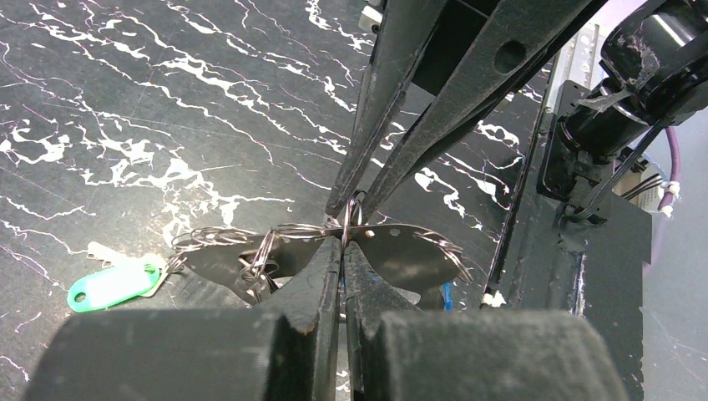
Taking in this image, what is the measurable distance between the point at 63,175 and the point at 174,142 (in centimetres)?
7.4

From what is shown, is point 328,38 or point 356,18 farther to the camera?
point 356,18

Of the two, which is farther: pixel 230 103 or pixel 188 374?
pixel 230 103

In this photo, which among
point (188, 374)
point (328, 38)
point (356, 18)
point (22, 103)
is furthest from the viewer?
point (356, 18)

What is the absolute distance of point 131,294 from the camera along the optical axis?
0.213 m

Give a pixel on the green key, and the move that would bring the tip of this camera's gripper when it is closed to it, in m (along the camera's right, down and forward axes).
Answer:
(113, 284), offset (-0.138, 0.030, 0.064)

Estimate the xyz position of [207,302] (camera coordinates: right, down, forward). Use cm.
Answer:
(-8.6, 6.1, 22.1)

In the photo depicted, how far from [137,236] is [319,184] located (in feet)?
0.431

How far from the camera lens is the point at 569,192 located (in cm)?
33.7

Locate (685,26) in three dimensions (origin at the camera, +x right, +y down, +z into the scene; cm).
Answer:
(24.9, -13.1, 26.3)

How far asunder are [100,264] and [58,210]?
0.050m

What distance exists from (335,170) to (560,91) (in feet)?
1.038

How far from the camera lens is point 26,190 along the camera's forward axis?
232 mm

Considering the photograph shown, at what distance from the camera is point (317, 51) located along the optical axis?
0.373 m

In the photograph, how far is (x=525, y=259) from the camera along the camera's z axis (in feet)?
0.967

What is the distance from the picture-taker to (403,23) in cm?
11.3

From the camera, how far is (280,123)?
12.22 inches

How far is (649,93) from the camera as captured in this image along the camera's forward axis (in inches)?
11.26
